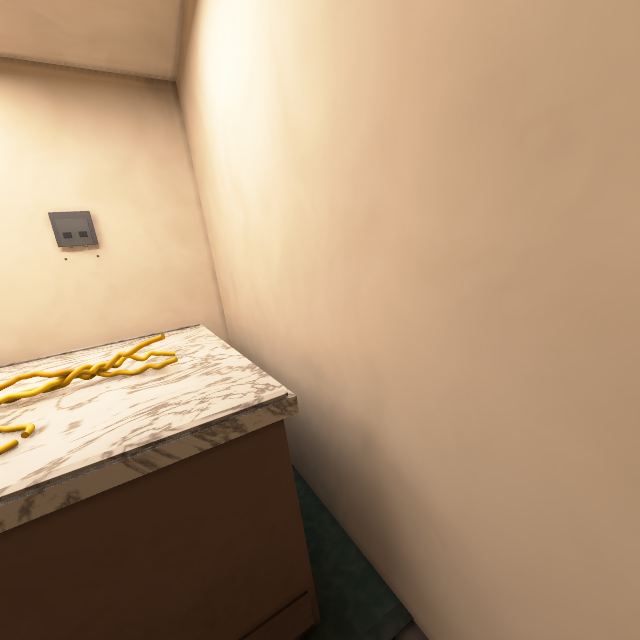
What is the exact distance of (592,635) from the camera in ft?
1.53

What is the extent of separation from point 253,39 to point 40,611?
64.01 inches

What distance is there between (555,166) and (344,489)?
118.6cm

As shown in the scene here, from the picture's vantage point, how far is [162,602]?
704 mm

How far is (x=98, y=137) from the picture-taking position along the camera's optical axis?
201.7cm

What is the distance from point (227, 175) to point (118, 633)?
69.04 inches

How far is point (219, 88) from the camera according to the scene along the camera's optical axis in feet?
4.62

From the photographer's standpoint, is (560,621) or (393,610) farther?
(393,610)

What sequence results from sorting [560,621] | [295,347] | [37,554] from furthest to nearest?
1. [295,347]
2. [37,554]
3. [560,621]

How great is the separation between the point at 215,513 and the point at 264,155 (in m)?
1.18

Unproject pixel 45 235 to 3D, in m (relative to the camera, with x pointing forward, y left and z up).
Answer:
(1.932, 1.790, 0.551)

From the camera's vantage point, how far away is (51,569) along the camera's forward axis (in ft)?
1.95

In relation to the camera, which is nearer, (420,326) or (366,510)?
(420,326)

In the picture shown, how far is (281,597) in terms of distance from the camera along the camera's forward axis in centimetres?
86.6

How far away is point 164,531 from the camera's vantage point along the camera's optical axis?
69.2 centimetres

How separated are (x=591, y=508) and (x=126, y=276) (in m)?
2.58

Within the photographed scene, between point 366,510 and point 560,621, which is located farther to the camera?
point 366,510

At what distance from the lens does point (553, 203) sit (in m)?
0.39

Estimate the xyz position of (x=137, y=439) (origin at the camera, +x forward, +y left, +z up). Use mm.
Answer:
(692, 426, -279)

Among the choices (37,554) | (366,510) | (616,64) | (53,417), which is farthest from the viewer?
(366,510)

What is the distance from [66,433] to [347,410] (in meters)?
0.79

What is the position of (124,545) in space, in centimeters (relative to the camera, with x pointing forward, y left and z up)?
(65.4, 43.1, -49.7)

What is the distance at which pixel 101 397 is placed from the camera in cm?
101.5
